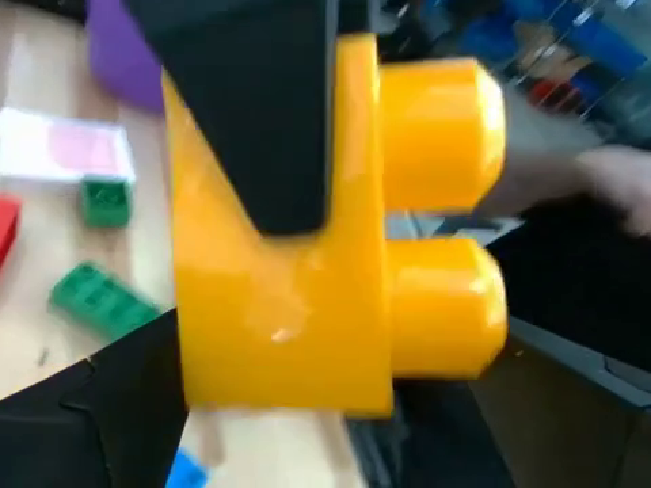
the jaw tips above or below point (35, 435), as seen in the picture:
above
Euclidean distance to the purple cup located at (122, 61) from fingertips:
37.7 centimeters
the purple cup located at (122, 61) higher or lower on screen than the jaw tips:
higher
